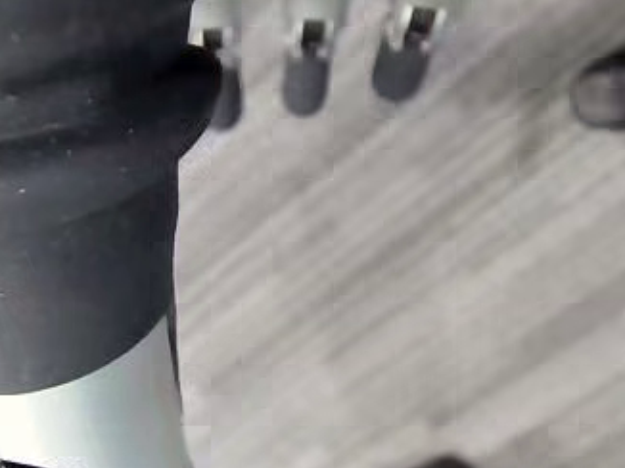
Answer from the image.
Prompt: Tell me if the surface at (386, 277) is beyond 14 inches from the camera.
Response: Yes

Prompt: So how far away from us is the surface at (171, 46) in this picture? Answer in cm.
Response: 6.0 centimetres

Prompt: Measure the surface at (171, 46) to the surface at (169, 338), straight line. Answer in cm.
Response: 5.1 centimetres

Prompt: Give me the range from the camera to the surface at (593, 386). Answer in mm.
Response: 535 millimetres

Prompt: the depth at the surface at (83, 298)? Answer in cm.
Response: 7.4 centimetres

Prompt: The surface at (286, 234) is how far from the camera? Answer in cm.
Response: 55.1 centimetres

